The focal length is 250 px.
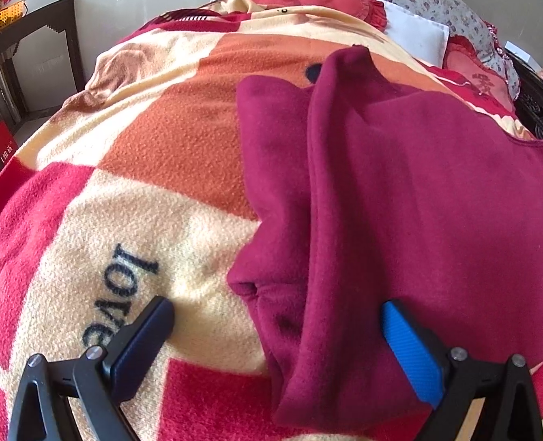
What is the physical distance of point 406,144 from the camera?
0.14 meters

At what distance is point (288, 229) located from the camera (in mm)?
96

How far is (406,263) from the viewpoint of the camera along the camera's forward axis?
0.11 metres

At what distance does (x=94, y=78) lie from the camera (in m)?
0.21

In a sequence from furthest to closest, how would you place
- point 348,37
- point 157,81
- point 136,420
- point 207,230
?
point 348,37, point 157,81, point 207,230, point 136,420

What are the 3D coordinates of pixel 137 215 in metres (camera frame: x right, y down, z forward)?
(-0.067, -0.003, 0.111)

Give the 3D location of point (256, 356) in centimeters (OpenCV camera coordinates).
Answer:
(-0.7, 5.8, 9.5)

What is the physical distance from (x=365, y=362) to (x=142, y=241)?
115mm

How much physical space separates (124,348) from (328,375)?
74 mm

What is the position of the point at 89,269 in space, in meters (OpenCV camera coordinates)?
(-0.085, 0.022, 0.092)

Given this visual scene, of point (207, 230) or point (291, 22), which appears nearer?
point (207, 230)

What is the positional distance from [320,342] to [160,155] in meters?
0.12

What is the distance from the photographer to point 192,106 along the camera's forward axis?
155 millimetres

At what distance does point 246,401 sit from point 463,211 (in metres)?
0.16

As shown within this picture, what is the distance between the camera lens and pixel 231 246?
11.8 cm

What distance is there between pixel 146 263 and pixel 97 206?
44mm

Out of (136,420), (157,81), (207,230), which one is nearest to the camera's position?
(136,420)

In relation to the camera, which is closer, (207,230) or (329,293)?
(329,293)

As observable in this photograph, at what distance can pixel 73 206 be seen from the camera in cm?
10.3

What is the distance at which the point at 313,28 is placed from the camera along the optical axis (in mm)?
251

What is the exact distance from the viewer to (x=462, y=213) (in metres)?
0.12

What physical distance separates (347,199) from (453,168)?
0.311ft
